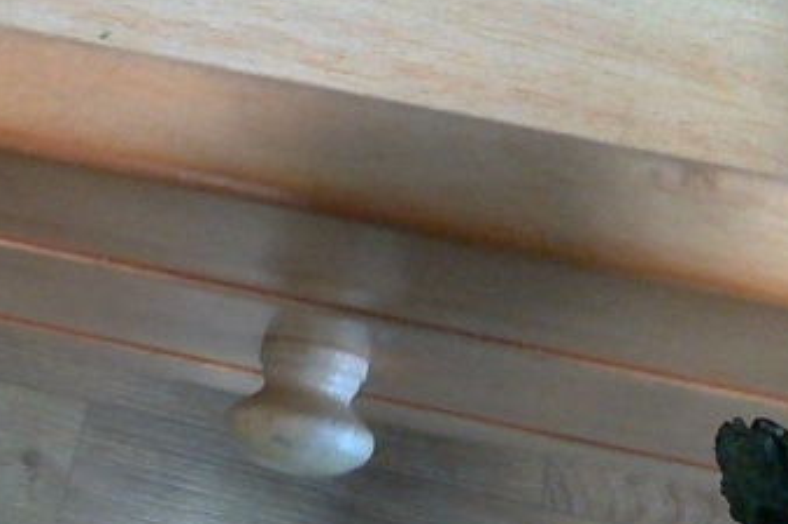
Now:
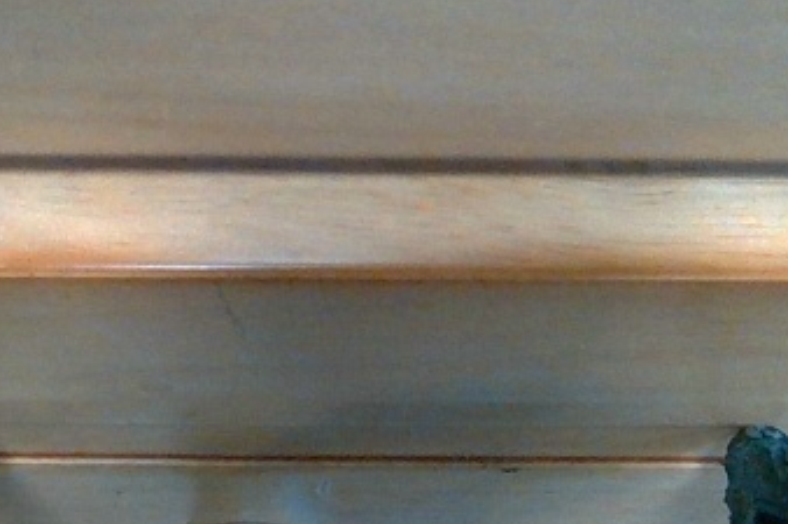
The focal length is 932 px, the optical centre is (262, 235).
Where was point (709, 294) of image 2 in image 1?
moved
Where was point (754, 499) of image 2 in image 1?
on the gripper
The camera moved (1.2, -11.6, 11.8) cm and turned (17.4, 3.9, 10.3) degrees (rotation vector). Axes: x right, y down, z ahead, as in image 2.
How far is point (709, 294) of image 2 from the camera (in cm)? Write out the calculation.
In image 1: it moved, so can't triangulate
Depth ≈ 7.6 cm
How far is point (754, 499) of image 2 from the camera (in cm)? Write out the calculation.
In image 1: it moves with the camera, so can't triangulate
Depth ≈ 9.1 cm
